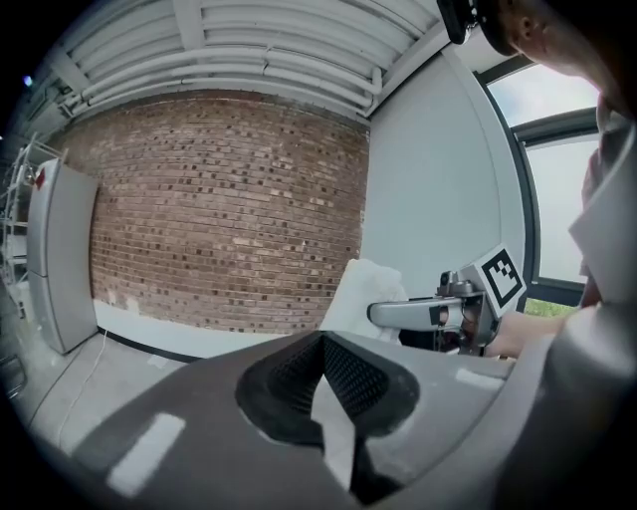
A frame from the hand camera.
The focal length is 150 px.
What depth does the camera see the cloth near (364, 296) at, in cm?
~17.4 cm
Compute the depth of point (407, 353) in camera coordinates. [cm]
~6.6 cm
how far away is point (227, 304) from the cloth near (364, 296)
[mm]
~1200 mm
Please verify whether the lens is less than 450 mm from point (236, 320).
no
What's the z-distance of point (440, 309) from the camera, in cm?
~13.2 cm
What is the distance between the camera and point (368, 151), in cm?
~133.4 cm
